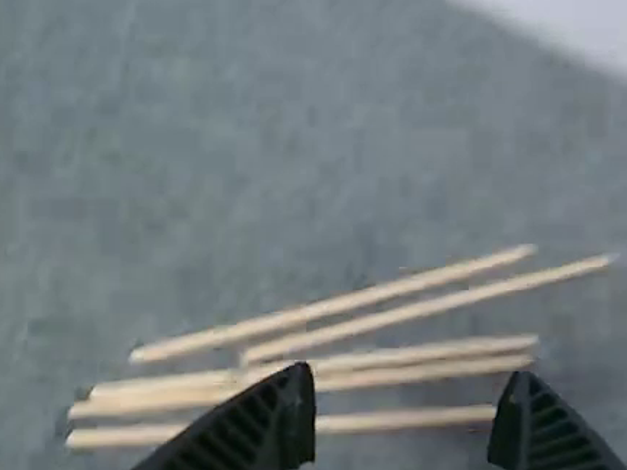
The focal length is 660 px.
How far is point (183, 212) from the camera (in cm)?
29.3
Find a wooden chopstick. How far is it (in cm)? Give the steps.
Position in the image: (296, 316)
Opposite edges: (131, 359), (531, 253)
Span in pixels = √((531 - 131)² + (359 - 253)²) = 414 px
Real span ≈ 18.8 cm
Distance = focal length · real span / span in pixels = 660 · 18.8 / 414 = 30.0 cm
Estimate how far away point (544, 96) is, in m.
0.36
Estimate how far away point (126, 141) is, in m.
0.30
